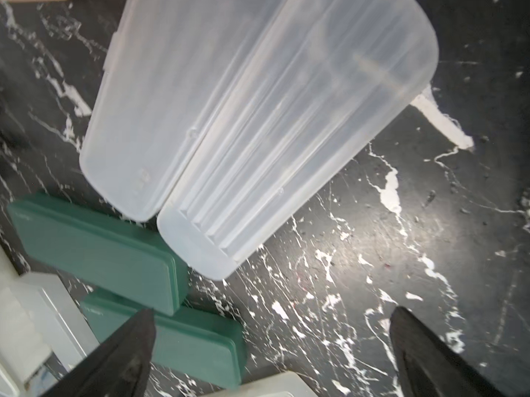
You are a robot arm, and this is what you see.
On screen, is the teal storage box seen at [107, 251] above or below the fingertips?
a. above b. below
a.
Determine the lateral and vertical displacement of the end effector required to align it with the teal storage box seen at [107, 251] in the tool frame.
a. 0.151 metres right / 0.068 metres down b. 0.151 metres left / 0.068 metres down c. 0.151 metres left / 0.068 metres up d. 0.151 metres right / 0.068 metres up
b.
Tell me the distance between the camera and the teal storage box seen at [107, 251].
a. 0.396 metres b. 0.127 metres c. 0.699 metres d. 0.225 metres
d.
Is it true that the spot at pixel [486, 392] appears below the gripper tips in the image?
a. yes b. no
a.
